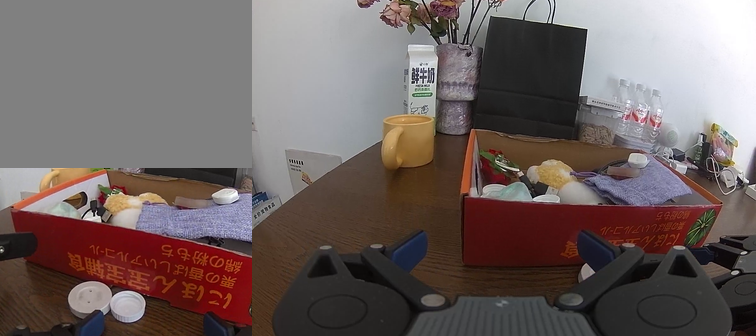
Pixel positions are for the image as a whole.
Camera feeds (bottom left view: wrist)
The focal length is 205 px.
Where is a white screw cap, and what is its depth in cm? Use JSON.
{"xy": [127, 306], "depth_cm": 17.0}
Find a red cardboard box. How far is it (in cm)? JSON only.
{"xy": [154, 265], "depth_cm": 15.9}
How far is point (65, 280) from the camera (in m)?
0.20
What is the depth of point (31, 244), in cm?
13.6
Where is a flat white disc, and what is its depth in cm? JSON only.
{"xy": [90, 300], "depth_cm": 17.2}
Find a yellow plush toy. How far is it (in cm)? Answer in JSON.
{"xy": [127, 202], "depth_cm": 23.9}
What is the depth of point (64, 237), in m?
0.17
